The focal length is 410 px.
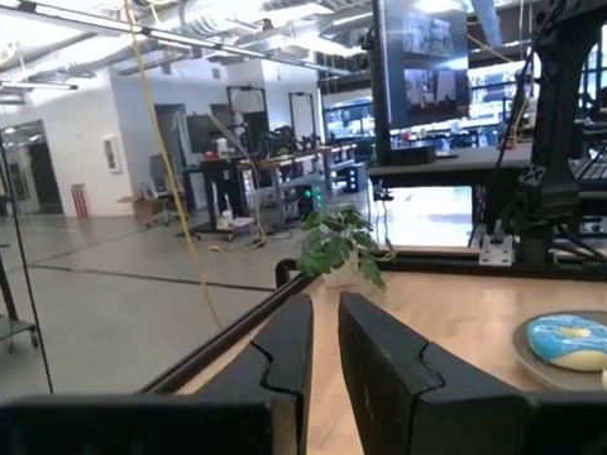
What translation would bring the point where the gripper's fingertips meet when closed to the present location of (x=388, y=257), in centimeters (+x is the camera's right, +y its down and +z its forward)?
(14.4, 3.2, 61.9)

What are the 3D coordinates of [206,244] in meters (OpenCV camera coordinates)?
(-1.026, 0.181, 4.274)

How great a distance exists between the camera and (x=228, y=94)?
489.2cm

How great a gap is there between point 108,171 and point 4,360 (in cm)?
357.0

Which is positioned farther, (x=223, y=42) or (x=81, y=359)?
(x=223, y=42)

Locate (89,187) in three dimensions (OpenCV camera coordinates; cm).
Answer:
(-292.4, -54.2, 541.3)

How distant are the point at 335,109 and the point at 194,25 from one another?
73.08 inches

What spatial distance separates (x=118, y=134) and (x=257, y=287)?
11.708 ft

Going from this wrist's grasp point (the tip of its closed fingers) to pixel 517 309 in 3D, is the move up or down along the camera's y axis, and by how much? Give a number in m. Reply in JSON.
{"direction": "down", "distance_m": 0.092}

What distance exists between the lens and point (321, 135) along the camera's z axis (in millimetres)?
4918

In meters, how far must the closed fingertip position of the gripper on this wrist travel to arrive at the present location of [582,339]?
0.433

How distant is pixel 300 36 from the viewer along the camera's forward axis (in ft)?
16.099

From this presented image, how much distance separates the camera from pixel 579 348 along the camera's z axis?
0.421m

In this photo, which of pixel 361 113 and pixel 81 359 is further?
pixel 361 113

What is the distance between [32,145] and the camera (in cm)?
519.5

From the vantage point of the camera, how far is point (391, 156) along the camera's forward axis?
1279 mm

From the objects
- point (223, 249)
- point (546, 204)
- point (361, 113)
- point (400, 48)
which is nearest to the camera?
point (546, 204)

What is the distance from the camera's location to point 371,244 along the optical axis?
715 millimetres

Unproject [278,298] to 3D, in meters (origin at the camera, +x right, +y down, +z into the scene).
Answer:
(-0.042, 0.117, 0.671)

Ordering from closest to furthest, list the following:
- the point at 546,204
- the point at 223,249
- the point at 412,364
the point at 412,364, the point at 546,204, the point at 223,249

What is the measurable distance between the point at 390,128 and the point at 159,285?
2617mm

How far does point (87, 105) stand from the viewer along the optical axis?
5193 mm

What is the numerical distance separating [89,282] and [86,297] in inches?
17.10

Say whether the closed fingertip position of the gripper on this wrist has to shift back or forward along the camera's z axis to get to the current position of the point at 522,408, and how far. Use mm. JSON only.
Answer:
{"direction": "back", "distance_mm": 73}

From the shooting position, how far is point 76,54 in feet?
16.055

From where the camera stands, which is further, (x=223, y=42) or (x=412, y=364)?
(x=223, y=42)

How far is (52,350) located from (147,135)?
12.146 ft
